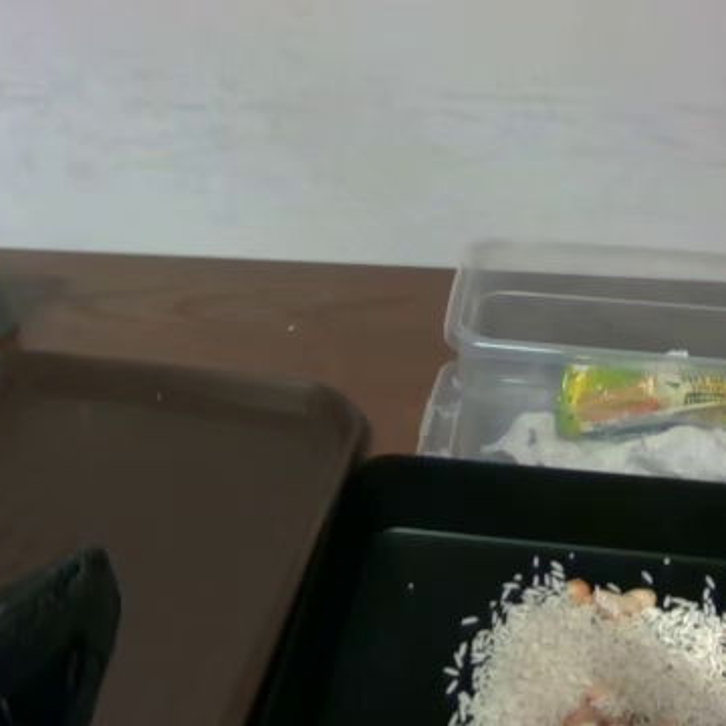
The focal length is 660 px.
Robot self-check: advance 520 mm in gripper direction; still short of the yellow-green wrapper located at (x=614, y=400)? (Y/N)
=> N.
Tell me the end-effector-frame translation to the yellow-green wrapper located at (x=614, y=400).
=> Right: 107 mm; down: 106 mm; forward: 262 mm.
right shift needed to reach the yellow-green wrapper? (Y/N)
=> Y.
